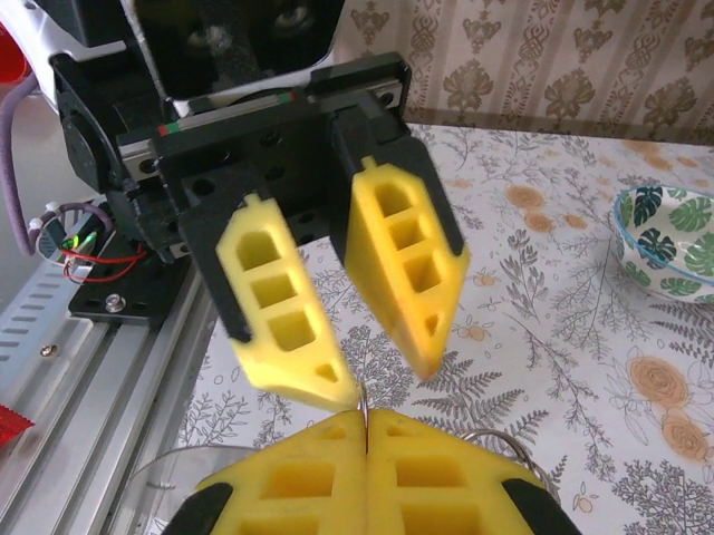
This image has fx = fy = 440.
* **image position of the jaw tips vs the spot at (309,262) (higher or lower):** Lower.
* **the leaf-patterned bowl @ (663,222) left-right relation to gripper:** Right.
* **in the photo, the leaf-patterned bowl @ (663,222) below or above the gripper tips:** Above.
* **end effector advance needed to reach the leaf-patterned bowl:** 11.8 inches.
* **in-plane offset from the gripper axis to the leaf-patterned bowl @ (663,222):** Right by 10.9 inches / down by 2.2 inches.
